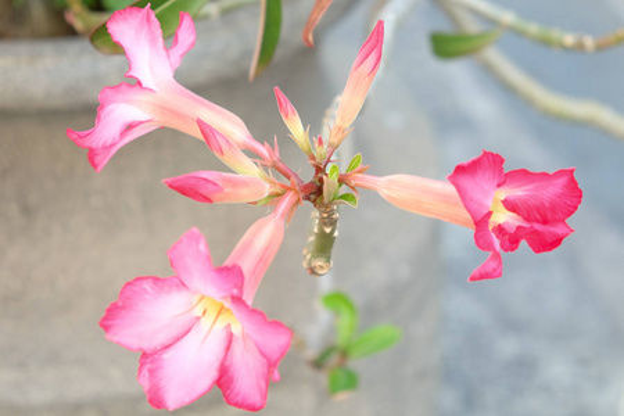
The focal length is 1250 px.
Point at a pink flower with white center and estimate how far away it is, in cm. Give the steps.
Position in the image: (205, 321)
Opposite edges: (147, 398), (297, 198)
Size in pixels = √((297 − 147)² + (398 − 198)²) = 250 px
Actual size ≈ 6.6 cm
Distance = focal length × actual size ÷ size in pixels = 1250 × 6.6 ÷ 250 = 33.0 cm
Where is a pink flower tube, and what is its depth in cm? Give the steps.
Position in the image: (153, 92)
Opposite edges: (108, 21), (260, 156)
Size in pixels = √((260 − 108)² + (156 − 21)²) = 203 px
Actual size ≈ 5.8 cm
Distance = focal length × actual size ÷ size in pixels = 1250 × 5.8 ÷ 203 = 35.7 cm
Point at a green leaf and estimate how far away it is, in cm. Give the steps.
Position in the image: (462, 43)
Opposite edges: (433, 47), (501, 33)
Size in pixels = √((501 − 433)² + (47 − 33)²) = 69 px
Actual size ≈ 3.4 cm
Distance = focal length × actual size ÷ size in pixels = 1250 × 3.4 ÷ 69 = 61.6 cm
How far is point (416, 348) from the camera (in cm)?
74.3
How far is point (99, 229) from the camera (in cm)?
57.1
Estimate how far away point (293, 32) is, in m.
0.526
